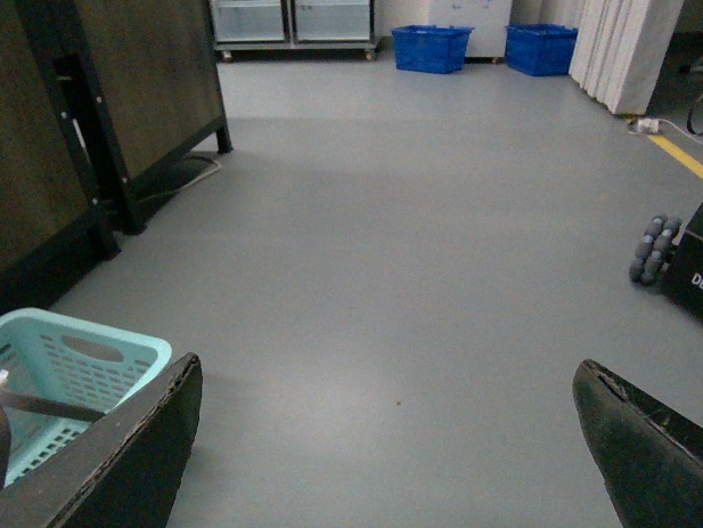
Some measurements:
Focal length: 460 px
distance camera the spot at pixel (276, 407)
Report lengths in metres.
The spot at pixel (276, 407) sits about 0.720 m away.
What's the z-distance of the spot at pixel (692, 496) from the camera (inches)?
The depth is 2.7 in.
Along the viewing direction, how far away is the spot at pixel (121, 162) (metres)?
Estimated at 1.128 m.
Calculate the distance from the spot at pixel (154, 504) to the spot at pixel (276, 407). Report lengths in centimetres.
67.3 cm
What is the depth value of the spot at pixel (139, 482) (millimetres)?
Somewhere near 74 mm.
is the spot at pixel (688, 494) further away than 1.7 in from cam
Yes.
